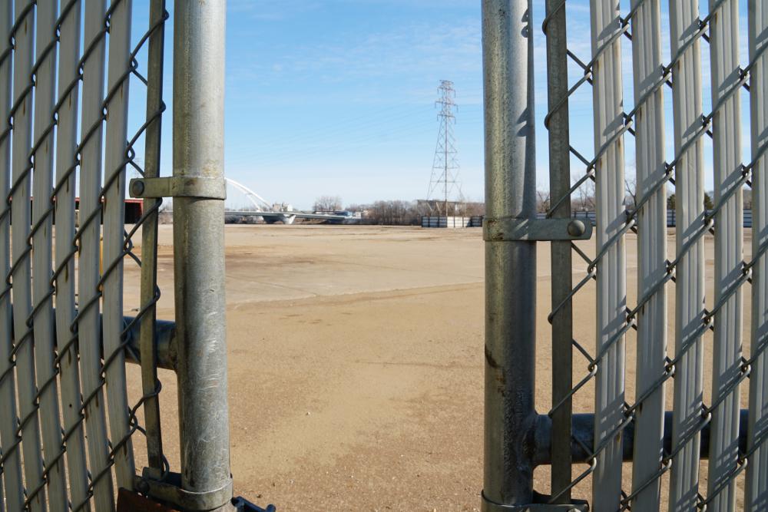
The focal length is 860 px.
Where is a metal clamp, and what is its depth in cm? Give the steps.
Location: (535, 229)
Opposite edges: (483, 229), (591, 229)
Apparent size = 591 − 483 = 108 px
Real size ≈ 10.5 cm
Depth = focal length × real size / apparent size = 860 × 10.5 / 108 = 83.6 cm
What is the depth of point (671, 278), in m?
0.853
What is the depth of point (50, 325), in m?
1.031
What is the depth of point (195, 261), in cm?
90.8
